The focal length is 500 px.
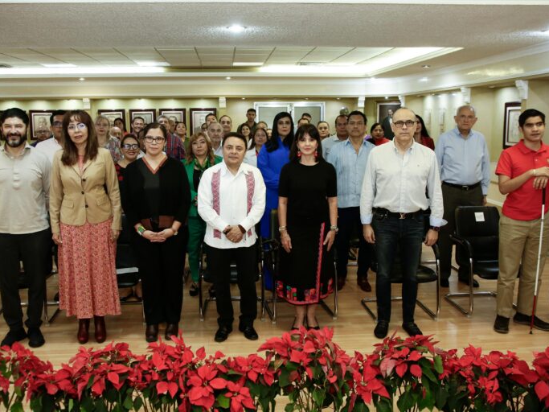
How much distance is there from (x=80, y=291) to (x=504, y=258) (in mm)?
3292

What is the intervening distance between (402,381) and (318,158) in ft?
6.58

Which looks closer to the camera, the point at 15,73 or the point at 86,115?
the point at 86,115

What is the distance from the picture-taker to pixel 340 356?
7.05 ft

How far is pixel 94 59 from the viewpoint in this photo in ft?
31.2

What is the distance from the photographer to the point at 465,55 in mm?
7825

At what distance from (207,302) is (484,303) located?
2617mm

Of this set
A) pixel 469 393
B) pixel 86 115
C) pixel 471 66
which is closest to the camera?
pixel 469 393

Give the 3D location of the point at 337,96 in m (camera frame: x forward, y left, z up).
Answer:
(12.41, -1.55, 2.69)

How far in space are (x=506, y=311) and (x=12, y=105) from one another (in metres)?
12.9

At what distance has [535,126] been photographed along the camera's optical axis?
12.3 feet

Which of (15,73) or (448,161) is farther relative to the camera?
(15,73)

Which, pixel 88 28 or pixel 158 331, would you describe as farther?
pixel 88 28

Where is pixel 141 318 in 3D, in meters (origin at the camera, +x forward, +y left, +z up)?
(4.43, 1.17, -0.99)

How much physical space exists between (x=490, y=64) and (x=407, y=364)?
23.3 feet

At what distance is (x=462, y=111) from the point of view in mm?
5074

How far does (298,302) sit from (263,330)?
0.48 metres

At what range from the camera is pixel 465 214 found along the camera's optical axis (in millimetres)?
4635

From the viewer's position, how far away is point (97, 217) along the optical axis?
3684 millimetres

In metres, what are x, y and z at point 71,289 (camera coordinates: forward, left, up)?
(3.78, 1.54, -0.63)

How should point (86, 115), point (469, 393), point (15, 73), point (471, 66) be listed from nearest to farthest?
point (469, 393)
point (86, 115)
point (471, 66)
point (15, 73)

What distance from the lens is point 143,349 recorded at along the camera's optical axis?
3789mm

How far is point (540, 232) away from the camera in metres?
3.88
